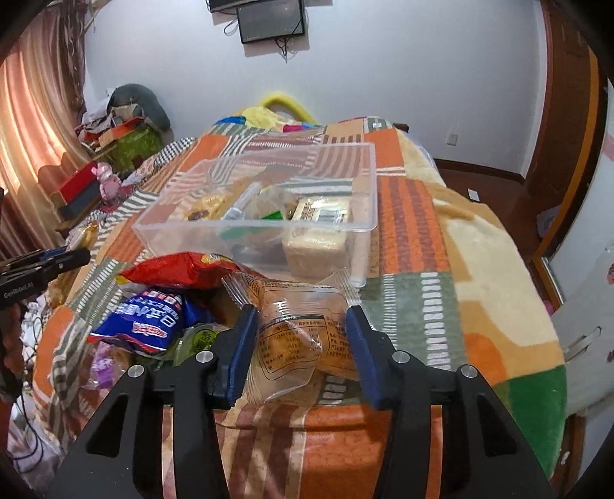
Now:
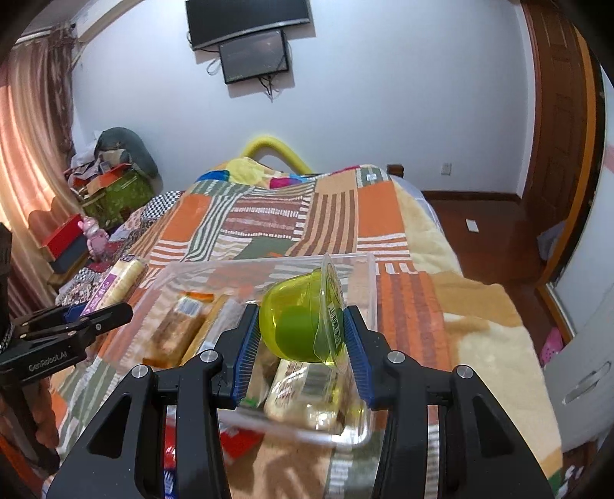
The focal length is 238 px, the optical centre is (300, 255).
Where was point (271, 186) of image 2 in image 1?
[285, 131]
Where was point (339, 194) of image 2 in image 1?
[347, 136]
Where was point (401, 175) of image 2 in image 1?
[406, 131]
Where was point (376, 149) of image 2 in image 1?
[385, 113]
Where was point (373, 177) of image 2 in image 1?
[378, 125]
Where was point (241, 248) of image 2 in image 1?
[257, 172]
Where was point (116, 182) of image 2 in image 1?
[129, 134]
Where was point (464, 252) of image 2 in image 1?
hidden
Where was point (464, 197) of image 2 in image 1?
[469, 169]
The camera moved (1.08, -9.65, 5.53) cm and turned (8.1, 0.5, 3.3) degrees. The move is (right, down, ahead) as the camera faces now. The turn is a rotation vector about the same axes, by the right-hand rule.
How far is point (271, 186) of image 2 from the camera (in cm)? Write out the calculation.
Same point in image 1: (285, 131)
Lens distortion: too large to triangulate
Estimated depth ≈ 74.5 cm
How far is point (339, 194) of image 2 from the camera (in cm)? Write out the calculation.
Same point in image 1: (347, 136)
Lens distortion: too large to triangulate
Estimated depth ≈ 59.7 cm
